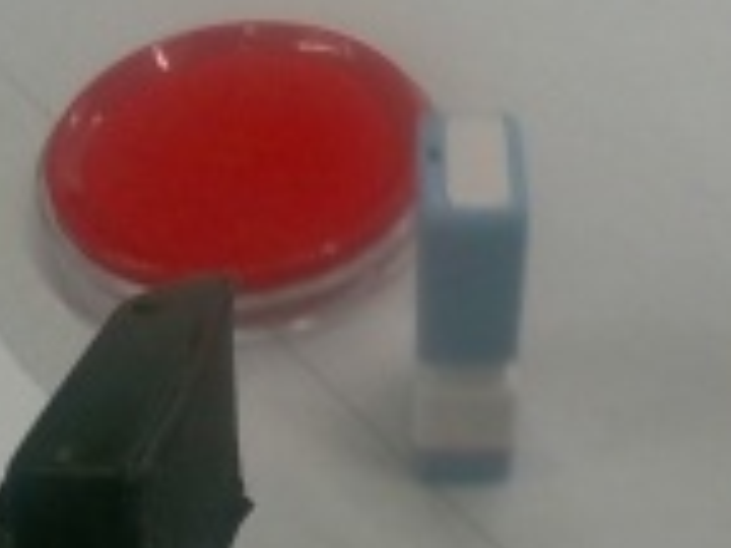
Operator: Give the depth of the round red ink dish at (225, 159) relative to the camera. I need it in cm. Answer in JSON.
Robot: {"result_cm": 21.9}
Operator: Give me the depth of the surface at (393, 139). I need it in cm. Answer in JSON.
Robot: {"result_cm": 21.7}
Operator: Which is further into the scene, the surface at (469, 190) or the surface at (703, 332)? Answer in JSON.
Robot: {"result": "surface at (703, 332)"}
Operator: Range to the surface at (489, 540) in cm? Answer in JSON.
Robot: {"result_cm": 17.6}
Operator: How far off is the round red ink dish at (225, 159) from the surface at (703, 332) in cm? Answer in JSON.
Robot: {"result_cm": 9.7}
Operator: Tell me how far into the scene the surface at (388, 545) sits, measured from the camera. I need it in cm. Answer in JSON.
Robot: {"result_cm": 17.6}
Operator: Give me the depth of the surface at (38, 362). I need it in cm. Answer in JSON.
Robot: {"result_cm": 20.5}
